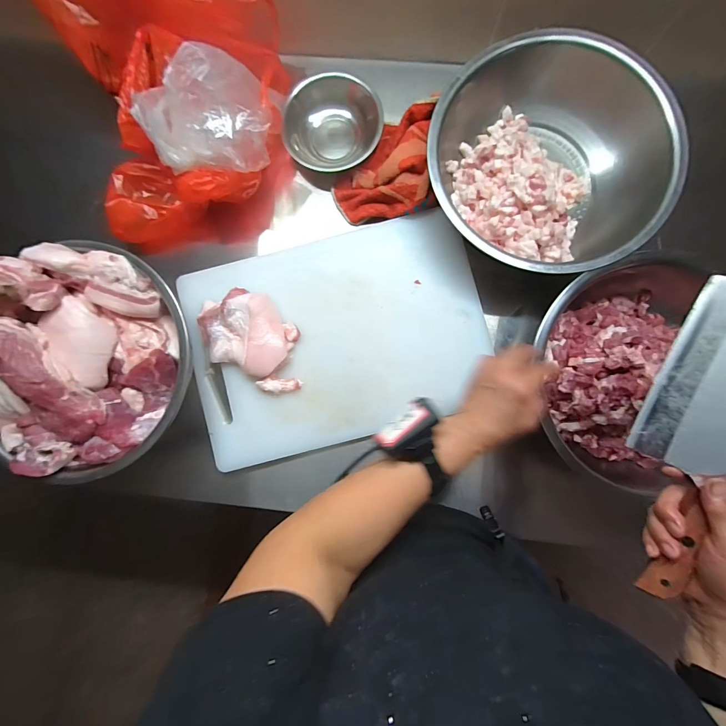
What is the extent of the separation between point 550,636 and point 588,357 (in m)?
0.374

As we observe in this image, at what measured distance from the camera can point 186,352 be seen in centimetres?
47.9

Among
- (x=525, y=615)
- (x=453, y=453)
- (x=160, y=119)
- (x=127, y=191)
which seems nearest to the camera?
(x=525, y=615)

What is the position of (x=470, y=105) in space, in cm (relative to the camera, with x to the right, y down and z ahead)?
(16.2, -38.5, 50.7)

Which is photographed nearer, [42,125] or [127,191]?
[127,191]

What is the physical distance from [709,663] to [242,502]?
21.92 inches

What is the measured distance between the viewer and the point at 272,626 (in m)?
0.211

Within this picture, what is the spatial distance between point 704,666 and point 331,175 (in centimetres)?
73.9

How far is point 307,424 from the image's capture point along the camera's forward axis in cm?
55.7

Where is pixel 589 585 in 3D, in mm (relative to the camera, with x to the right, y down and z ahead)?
(361, 354, 539)

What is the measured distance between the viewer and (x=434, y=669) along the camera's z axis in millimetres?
170

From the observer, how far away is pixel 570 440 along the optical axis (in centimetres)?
51.7

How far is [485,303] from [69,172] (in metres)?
0.883

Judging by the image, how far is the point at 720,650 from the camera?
286mm

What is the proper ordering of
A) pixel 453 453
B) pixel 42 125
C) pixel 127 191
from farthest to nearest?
pixel 42 125, pixel 127 191, pixel 453 453

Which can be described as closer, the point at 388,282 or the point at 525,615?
the point at 525,615

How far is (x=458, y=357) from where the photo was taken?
0.551 metres

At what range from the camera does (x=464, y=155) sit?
0.557 m

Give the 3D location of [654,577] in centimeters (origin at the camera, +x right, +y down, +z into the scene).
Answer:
(27.8, 20.4, 32.2)

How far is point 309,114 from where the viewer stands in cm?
55.5

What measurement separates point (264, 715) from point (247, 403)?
0.436 m

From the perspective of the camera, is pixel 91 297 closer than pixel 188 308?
Yes

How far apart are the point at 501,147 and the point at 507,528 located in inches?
28.74
